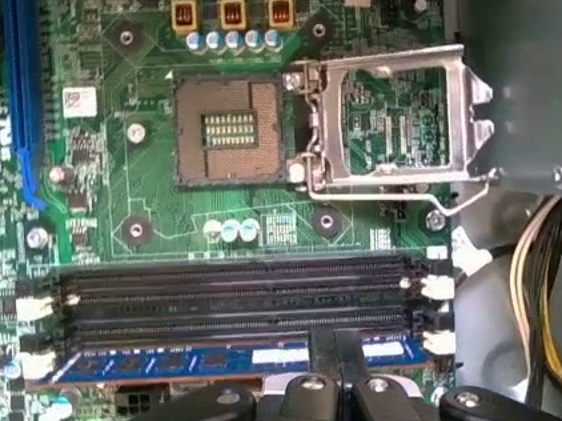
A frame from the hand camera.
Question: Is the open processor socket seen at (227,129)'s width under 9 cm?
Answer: yes

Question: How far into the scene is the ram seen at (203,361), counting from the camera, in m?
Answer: ~0.189 m

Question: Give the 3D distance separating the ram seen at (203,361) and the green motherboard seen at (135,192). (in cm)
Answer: ~7.0 cm

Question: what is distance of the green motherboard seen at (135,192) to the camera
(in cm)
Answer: ~20.7 cm

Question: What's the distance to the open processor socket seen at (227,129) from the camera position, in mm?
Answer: ~207 mm

